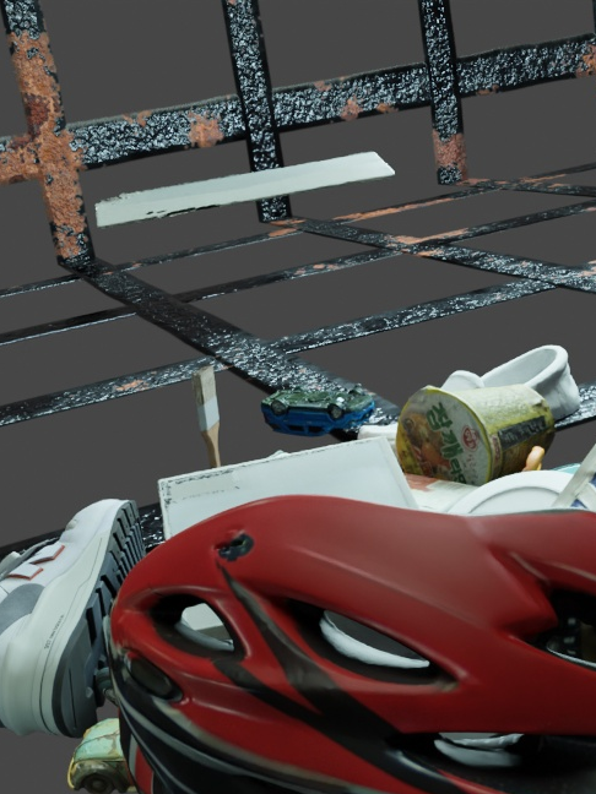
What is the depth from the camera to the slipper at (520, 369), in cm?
104.4
